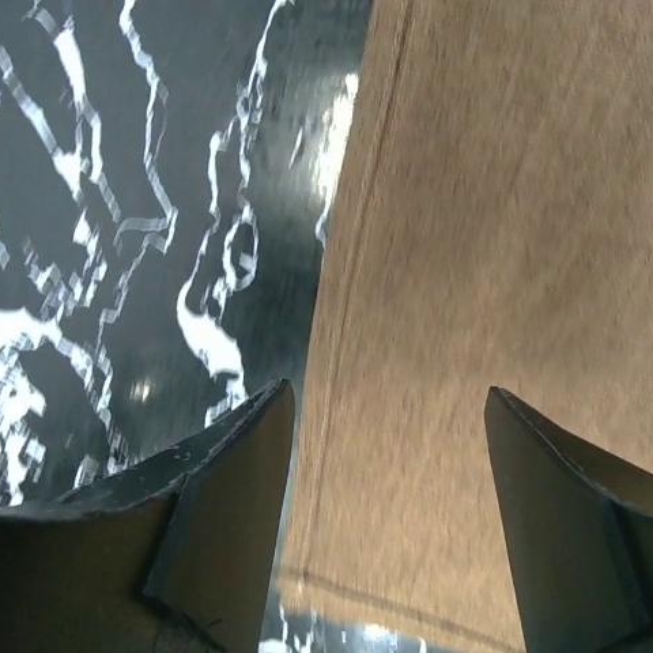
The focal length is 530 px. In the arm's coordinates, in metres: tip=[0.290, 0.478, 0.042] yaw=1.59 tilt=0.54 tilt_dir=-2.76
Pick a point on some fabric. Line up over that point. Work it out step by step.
Fabric: at (577, 225)
Where the gripper would land: (401, 363)
Error right in the picture ~ 0.050 m
Error up in the picture ~ 0.046 m
Picture right, in the arm's axes = (cos(yaw), sin(yaw)) = (cos(1.59), sin(1.59)) = (-0.019, 1.000)
Picture up, in the arm's axes = (-sin(yaw), cos(yaw)) = (-1.000, -0.019)
Move = error right * picture right + error up * picture up = 0.050 * (-0.019, 1.000) + 0.046 * (-1.000, -0.019) = (-0.047, 0.049) m
Target = tip + move = (0.290, 0.478) + (-0.047, 0.049) = (0.243, 0.527) m
Distance to move = sqrt((-0.047)**2 + 0.049**2) = 0.068 m
Lined up before the move (within 0.02 m)? 0.068 >= 0.02, so no
